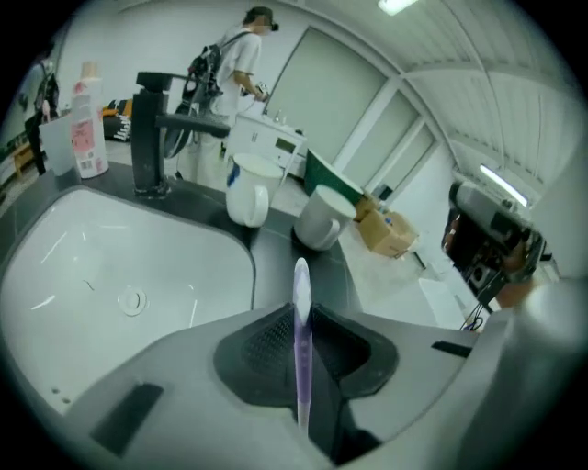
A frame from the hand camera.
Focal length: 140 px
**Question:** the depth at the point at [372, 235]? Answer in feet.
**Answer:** Its depth is about 7.1 feet.

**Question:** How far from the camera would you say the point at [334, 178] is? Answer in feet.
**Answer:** 6.7 feet.

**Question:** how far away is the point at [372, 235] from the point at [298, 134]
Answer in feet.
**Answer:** Around 6.4 feet, point to point.

